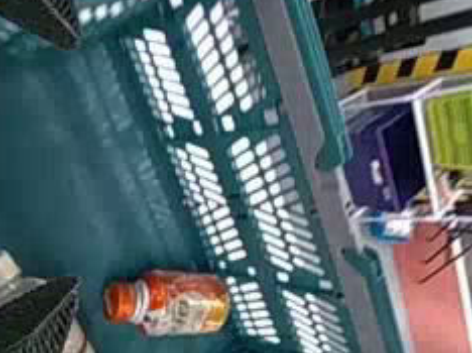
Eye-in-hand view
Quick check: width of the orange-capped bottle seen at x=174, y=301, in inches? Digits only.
2.6
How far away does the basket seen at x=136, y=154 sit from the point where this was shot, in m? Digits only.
0.483
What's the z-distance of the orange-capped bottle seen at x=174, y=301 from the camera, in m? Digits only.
0.449
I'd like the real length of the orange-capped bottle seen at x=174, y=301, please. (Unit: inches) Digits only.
5.2
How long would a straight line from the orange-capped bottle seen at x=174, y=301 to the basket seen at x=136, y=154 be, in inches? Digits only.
6.4
